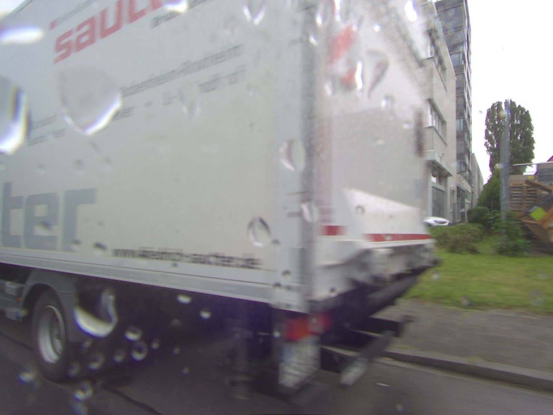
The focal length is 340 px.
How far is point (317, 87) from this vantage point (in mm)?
1537

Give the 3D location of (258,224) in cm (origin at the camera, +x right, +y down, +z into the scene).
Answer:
(-9, 8, 169)

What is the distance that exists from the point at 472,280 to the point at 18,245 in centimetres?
705

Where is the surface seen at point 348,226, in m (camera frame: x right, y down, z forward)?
(0.40, 0.10, 1.86)

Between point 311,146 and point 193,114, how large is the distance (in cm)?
98

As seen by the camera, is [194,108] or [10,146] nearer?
[194,108]

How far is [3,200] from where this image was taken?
384cm

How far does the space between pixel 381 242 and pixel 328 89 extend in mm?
951

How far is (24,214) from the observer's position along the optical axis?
350 cm

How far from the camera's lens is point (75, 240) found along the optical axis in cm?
290

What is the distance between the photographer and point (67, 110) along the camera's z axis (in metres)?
3.07

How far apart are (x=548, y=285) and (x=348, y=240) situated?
233 inches

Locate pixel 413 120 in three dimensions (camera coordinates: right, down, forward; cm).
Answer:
(129, -78, 316)

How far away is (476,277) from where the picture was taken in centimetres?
656

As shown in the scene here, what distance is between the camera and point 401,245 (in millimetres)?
2246

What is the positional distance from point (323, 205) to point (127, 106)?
179cm

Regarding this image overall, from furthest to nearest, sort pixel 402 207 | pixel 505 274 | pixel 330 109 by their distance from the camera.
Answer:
pixel 505 274 > pixel 402 207 > pixel 330 109

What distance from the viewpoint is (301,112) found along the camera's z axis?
159 cm

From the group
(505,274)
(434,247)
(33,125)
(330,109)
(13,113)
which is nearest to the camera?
(330,109)

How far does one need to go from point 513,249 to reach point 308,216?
982 cm

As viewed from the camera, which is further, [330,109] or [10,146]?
[10,146]

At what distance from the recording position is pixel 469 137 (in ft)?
202

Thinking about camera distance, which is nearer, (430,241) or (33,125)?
(430,241)
